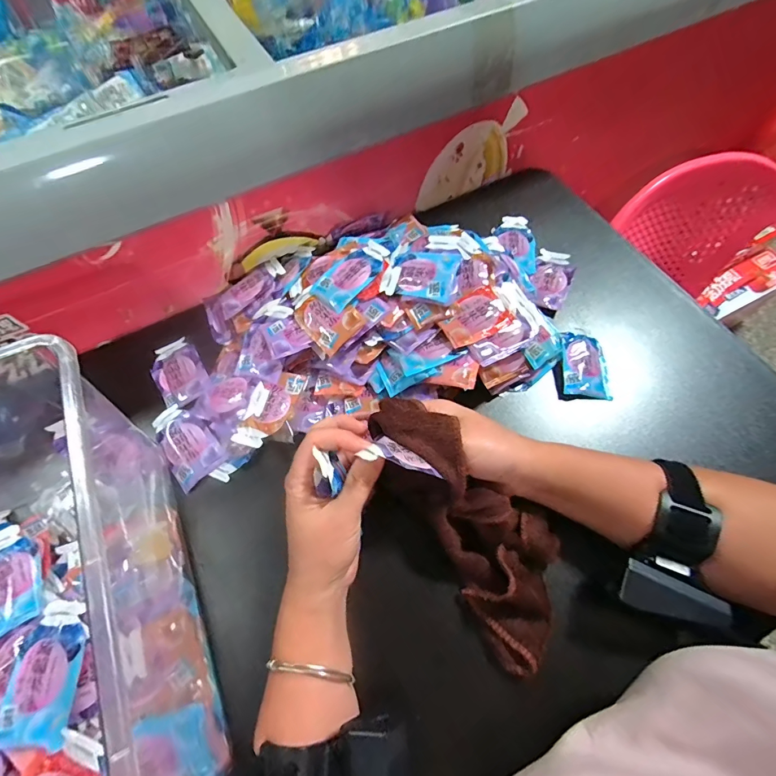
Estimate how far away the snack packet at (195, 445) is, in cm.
35.9
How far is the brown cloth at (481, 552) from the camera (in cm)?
29.0
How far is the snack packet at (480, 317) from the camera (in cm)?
35.9
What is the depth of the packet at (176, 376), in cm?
39.1
